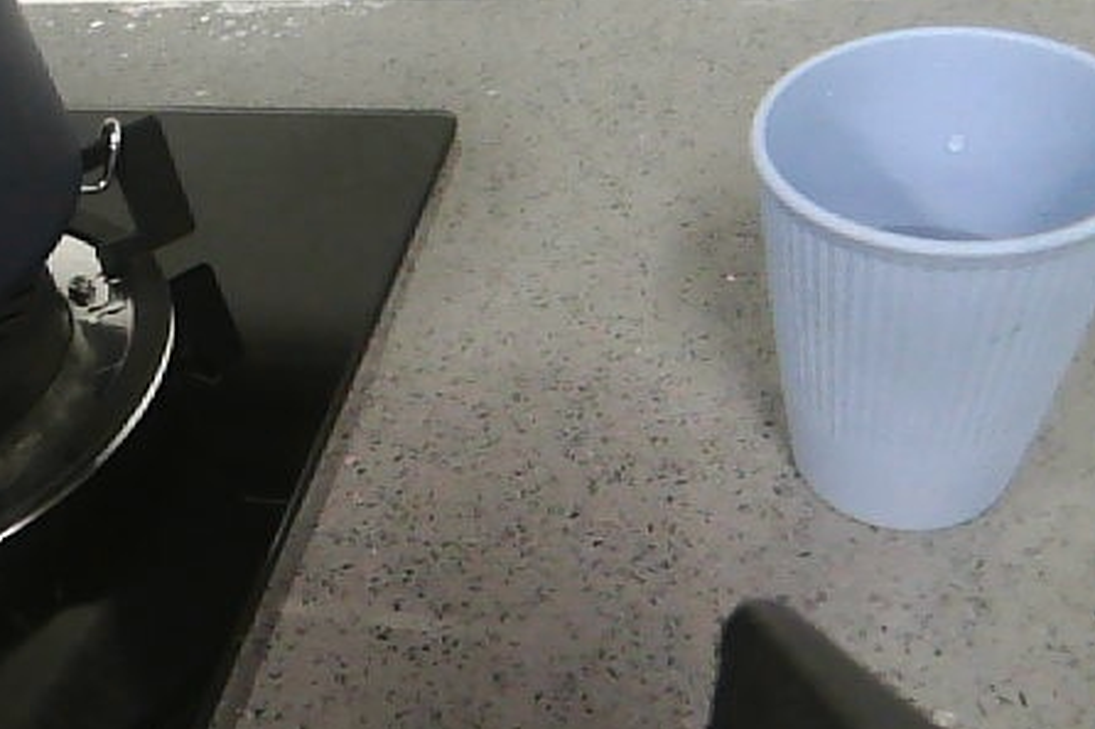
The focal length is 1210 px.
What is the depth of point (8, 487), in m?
0.363
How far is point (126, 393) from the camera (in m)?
0.385
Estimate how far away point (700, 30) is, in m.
0.500
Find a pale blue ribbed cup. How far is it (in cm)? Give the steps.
Location: (958, 175)
Edges: (799, 467), (1015, 35)
Apparent size = √((1015 − 799)² + (467 − 35)²) = 483 px
Real size ≈ 11.6 cm
Depth = focal length × real size / apparent size = 1210 × 11.6 / 483 = 29.1 cm
